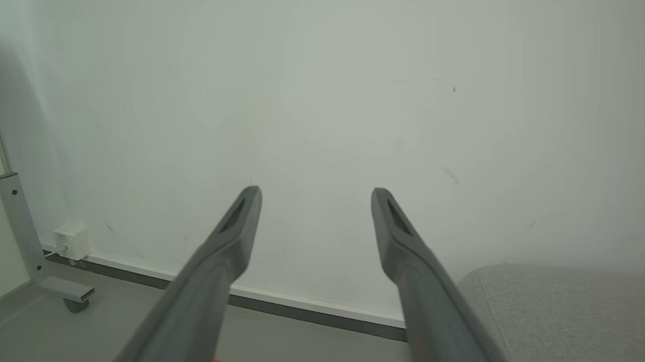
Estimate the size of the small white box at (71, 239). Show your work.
Real span ≈ 10.9 cm
Edge pixels: (68, 224), (76, 259)
Apparent span = sqrt((76 - 68)^2 + (259 - 224)^2) = 36 px
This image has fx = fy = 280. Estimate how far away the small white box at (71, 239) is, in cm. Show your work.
Depth = focal length * real span / apparent span = 280 * 10.9 / 36 = 84.8 cm
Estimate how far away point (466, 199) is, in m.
0.548
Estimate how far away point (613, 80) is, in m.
0.429
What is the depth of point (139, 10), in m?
0.589
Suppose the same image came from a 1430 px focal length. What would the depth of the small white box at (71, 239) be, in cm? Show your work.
Depth = focal length * real span / apparent span = 1430 * 10.9 / 36 = 433.0 cm
